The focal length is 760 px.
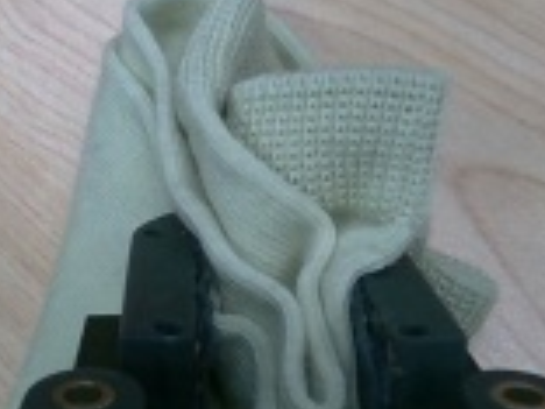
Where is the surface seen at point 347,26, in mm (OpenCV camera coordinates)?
(12, -30, 132)

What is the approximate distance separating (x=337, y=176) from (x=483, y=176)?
4.0 cm

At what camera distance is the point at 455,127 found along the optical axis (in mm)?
126

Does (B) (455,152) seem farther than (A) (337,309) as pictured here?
Yes

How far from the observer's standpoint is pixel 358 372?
0.083 meters

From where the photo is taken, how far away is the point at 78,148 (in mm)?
128

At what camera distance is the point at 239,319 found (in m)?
0.087

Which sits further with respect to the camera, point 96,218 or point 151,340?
point 96,218

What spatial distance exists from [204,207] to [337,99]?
20 mm

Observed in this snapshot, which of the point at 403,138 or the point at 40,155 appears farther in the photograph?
the point at 40,155

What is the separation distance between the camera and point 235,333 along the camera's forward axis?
0.282ft

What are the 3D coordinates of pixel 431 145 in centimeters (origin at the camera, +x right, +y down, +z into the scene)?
(1.8, -0.7, 9.2)

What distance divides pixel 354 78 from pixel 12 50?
73 mm

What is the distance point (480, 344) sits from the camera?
0.114 m

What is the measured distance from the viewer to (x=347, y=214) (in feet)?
0.307

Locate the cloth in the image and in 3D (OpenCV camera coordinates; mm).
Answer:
(274, 138), at (0, -8, 92)

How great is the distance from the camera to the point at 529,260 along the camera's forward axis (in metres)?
0.120
